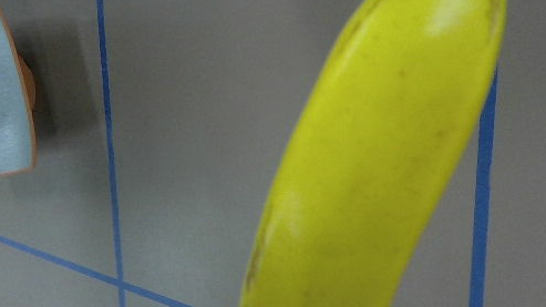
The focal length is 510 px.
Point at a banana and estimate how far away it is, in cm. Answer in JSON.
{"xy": [379, 139], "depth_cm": 10.4}
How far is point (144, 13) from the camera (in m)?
0.53
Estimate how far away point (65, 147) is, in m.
0.63
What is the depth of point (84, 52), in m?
0.59
